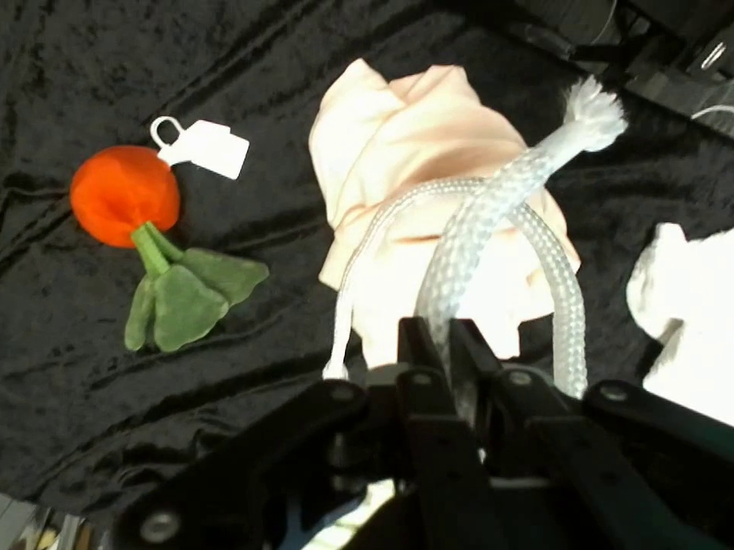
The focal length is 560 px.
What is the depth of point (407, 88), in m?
0.423
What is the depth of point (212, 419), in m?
0.557
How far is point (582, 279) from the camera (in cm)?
50.1
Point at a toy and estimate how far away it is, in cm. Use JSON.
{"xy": [151, 250], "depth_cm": 42.1}
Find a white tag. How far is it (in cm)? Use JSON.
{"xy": [216, 147], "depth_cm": 46.1}
